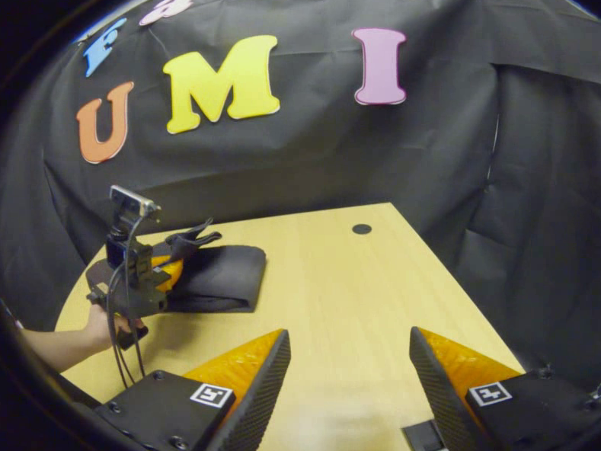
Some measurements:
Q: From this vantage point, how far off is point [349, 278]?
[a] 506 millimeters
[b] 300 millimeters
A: [a]
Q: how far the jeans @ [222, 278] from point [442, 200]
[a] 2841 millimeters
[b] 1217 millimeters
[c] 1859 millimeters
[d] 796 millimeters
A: [d]
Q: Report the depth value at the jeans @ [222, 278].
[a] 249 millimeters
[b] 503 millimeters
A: [b]
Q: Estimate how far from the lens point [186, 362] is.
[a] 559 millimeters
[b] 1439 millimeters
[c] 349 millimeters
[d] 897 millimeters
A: [c]
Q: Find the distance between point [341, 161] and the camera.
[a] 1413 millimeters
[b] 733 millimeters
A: [b]
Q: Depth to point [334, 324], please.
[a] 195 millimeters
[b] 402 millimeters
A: [b]
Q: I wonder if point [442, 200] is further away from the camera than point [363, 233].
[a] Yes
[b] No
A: [a]
